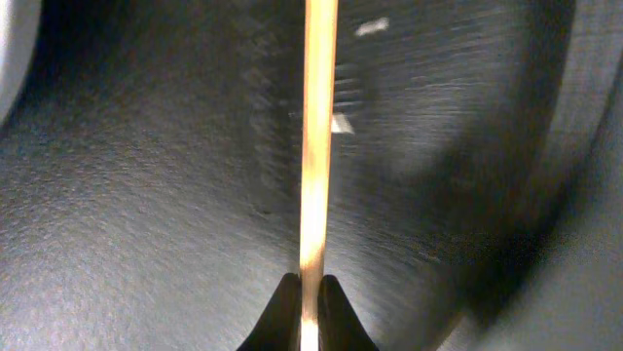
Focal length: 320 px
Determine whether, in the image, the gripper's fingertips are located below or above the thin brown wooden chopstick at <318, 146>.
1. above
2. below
2. below

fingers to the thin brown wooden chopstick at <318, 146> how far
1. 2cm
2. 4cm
2. 4cm

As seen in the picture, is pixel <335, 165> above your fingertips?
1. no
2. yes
2. yes

